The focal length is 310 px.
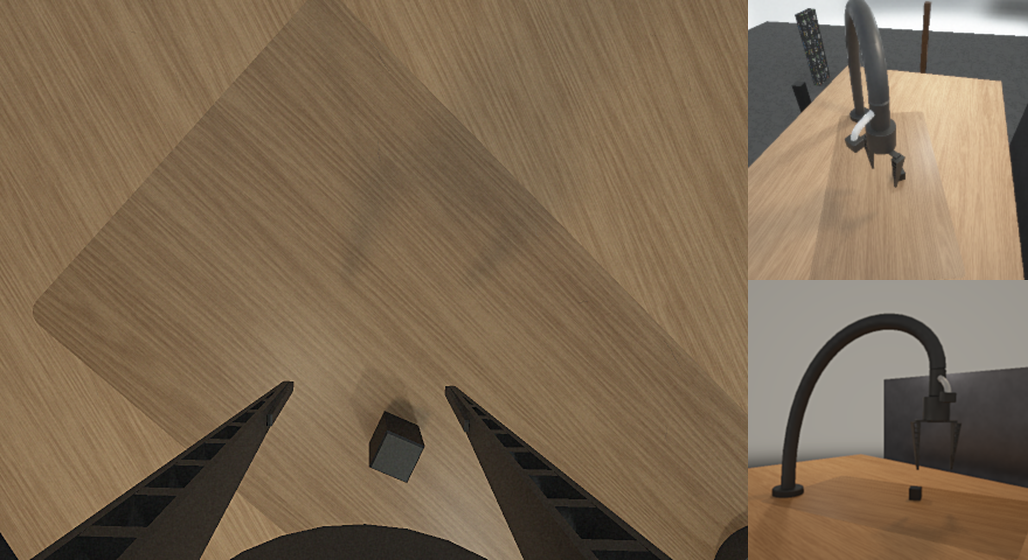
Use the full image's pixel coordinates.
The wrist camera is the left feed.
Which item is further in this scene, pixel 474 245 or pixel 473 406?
pixel 474 245

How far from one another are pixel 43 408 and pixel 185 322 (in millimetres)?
143

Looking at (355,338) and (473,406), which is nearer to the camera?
(473,406)

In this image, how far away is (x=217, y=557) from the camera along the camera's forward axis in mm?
281

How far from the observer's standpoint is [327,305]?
10.46 inches

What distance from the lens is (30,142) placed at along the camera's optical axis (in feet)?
0.821

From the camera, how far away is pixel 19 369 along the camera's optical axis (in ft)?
0.865

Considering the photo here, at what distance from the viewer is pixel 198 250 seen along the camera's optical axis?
260mm

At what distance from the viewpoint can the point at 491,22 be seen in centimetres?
25.2

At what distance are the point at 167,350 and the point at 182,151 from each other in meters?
0.166

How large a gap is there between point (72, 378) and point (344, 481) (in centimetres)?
25.0

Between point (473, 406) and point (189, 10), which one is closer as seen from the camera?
point (473, 406)

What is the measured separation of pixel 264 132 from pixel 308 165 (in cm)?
4.3

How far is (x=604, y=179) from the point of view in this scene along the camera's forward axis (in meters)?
0.264

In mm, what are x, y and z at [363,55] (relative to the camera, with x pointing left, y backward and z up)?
(9, -252, 182)

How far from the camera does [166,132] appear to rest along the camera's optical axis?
25.2 cm

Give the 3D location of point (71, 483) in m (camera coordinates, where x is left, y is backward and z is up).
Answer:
(0.264, -0.272, -0.178)
